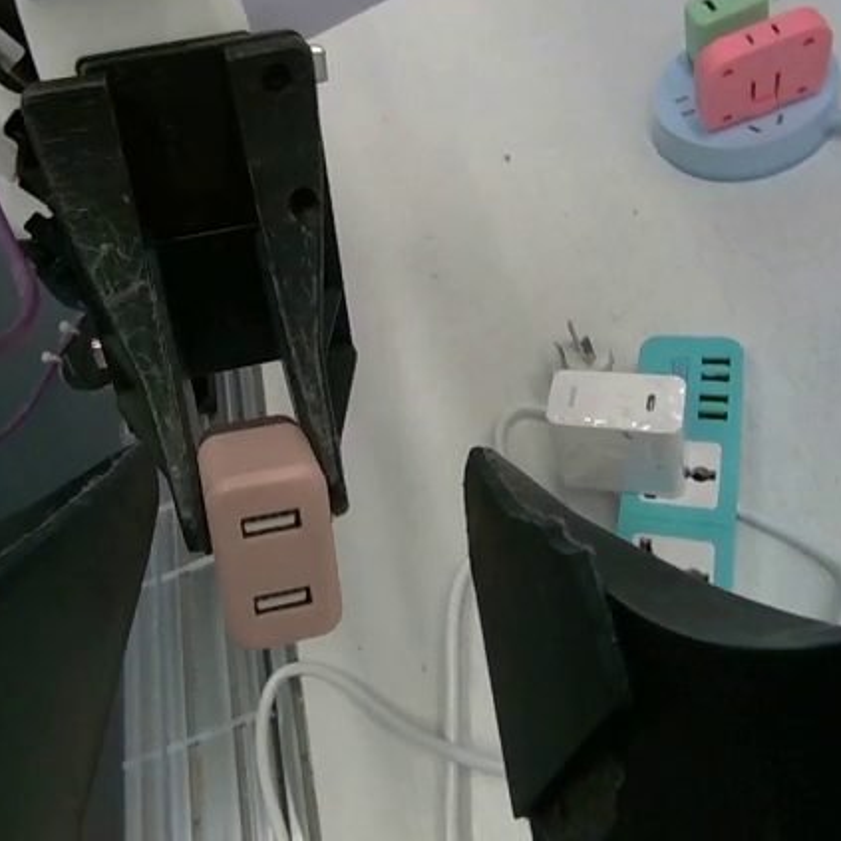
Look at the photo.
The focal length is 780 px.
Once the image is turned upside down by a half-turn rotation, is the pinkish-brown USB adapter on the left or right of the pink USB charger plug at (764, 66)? Right
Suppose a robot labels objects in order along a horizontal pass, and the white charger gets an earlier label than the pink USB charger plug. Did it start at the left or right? Left
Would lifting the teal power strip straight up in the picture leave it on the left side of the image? No
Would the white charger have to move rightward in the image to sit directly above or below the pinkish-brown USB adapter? No
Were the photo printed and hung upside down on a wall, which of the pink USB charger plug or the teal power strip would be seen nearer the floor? The pink USB charger plug
